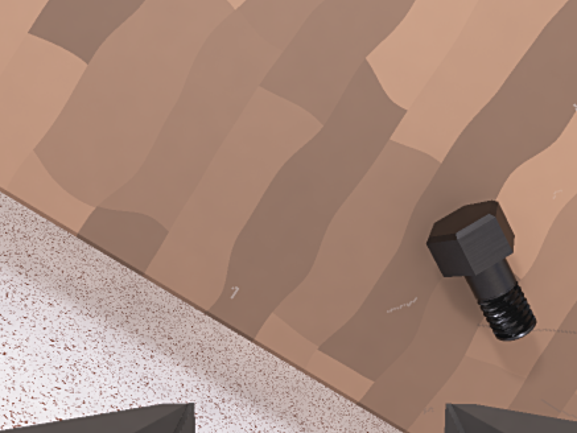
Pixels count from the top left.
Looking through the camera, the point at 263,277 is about 21.6 centimetres away.
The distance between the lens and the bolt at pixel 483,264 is 19.7 centimetres.
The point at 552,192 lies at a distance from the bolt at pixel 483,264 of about 4.8 centimetres.
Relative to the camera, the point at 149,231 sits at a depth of 21.0 centimetres.
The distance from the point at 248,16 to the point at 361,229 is 8.0 centimetres.
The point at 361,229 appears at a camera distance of 21.7 centimetres.
